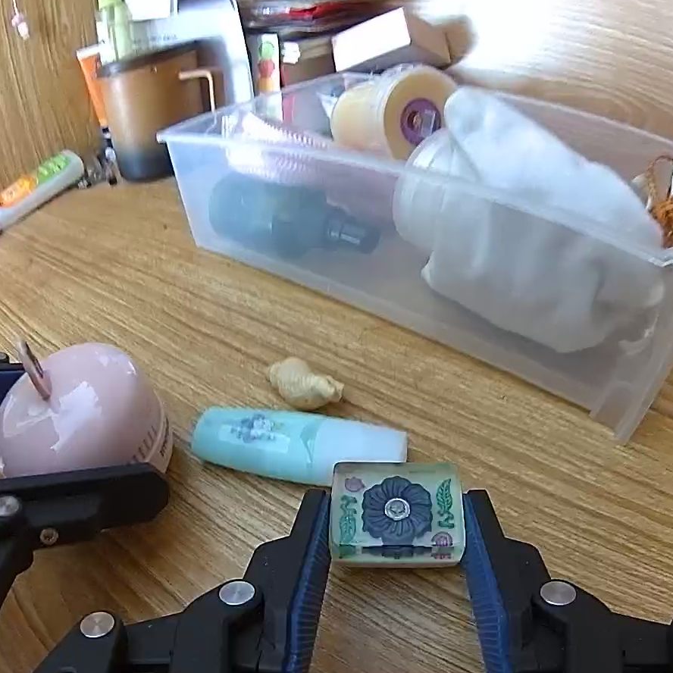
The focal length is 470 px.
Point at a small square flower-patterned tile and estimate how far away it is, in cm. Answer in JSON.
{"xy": [392, 514], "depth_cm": 11.5}
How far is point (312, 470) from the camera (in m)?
0.14
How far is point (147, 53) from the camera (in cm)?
26.6
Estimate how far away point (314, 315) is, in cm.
20.8
